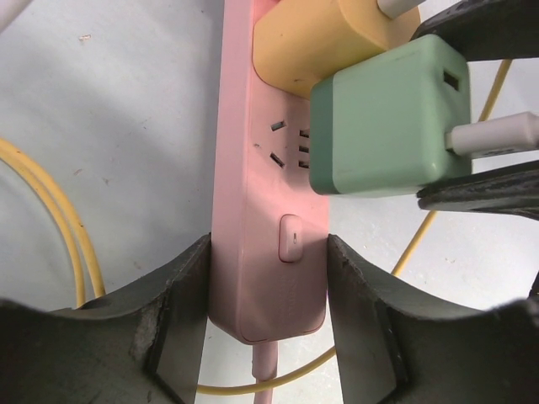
(1) If the green charger cube at column 384, row 113 shifted slightly left in the frame, would the horizontal distance between the green charger cube at column 384, row 113 and the pink power strip at column 270, row 222 shrink? Answer in JSON.
Solution: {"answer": "yes"}
(2) Should I tell a person facing the camera to turn to their right from the green charger cube at column 384, row 113 to find the pink power strip at column 270, row 222? Answer in JSON.
Solution: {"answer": "yes"}
